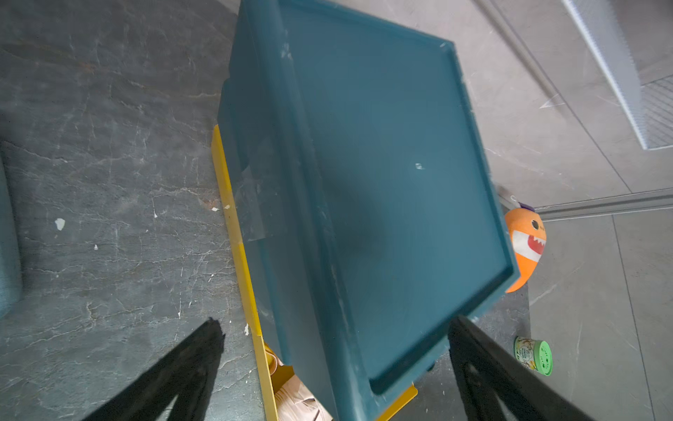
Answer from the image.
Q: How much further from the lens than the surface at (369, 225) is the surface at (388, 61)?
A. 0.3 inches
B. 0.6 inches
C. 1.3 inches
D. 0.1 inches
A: C. 1.3 inches
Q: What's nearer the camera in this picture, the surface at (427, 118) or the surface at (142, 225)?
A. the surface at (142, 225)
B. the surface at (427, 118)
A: B. the surface at (427, 118)
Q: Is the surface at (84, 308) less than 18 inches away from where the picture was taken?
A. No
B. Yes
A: B. Yes
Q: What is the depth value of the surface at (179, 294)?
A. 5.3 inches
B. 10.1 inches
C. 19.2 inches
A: B. 10.1 inches
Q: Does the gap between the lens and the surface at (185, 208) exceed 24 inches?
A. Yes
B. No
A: B. No
